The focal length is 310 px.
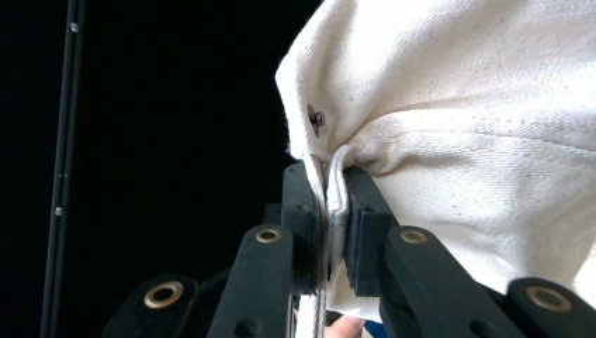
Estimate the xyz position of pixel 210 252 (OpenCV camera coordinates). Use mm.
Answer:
(-346, 333, 1209)

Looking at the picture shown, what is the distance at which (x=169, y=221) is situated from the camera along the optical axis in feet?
3.681

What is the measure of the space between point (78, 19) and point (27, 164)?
464 millimetres

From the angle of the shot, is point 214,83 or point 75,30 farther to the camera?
point 214,83

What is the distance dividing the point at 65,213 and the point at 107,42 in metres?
0.558

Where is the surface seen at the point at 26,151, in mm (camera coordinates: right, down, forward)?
(-809, -51, 904)

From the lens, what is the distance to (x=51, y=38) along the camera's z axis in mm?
908

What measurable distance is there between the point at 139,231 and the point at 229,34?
811 millimetres

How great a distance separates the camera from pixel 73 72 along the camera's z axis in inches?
36.59

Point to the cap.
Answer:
(456, 106)

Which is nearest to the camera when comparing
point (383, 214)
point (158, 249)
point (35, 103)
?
point (383, 214)

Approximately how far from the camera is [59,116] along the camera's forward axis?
0.932 m

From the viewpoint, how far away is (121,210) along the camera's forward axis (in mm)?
1037

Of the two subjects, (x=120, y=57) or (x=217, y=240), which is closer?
(x=120, y=57)

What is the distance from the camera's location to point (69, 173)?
948mm

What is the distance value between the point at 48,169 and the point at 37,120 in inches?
5.92

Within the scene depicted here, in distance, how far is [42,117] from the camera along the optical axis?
915mm

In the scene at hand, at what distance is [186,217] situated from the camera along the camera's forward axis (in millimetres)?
1152
